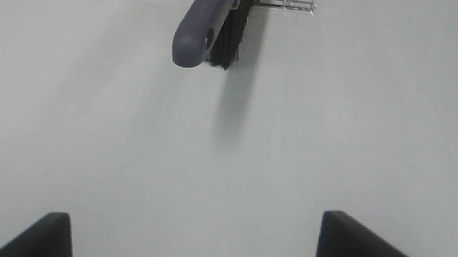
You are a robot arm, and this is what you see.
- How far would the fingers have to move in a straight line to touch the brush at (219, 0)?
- 28.0 cm
